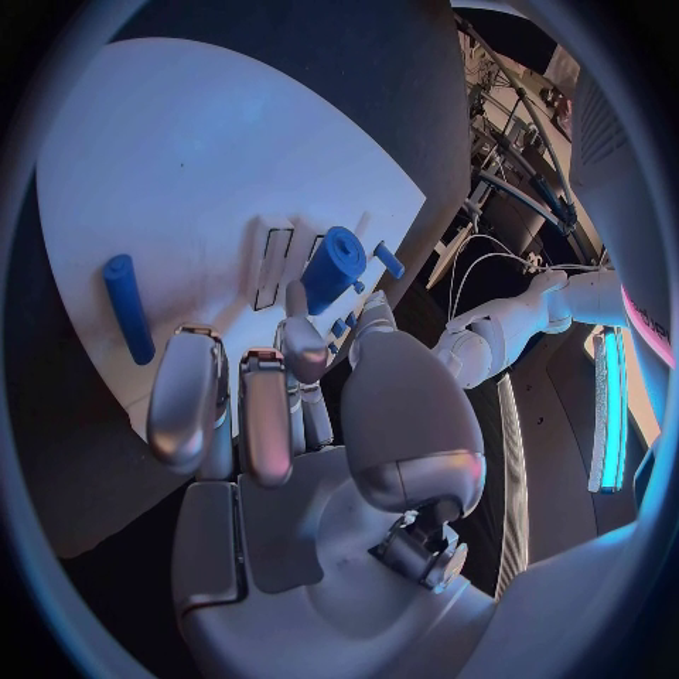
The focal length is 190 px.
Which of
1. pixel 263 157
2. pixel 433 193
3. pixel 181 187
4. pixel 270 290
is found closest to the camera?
pixel 181 187

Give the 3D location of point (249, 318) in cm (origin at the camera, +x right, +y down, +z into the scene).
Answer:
(-7.3, -1.3, 15.3)

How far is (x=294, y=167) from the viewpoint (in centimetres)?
9.3

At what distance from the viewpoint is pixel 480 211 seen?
0.928 metres

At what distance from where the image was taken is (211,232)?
82 mm

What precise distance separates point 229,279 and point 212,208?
43 millimetres

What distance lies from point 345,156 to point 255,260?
0.087m

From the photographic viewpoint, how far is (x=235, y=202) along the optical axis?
3.24 inches

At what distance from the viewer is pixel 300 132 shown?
0.080 meters

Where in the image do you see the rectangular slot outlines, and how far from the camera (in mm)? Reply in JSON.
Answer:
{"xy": [275, 268], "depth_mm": 121}

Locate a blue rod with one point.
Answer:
(128, 306)

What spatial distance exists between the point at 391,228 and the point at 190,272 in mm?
238

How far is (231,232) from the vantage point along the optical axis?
0.300ft

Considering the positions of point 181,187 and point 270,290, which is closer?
point 181,187

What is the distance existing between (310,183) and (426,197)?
25.6cm

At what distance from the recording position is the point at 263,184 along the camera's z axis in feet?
0.287

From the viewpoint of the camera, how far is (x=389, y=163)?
149mm

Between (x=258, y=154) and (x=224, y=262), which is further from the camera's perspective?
(x=224, y=262)

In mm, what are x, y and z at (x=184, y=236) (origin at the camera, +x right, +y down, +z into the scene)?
(-74, -40, 71)

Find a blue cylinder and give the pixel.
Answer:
(334, 268)
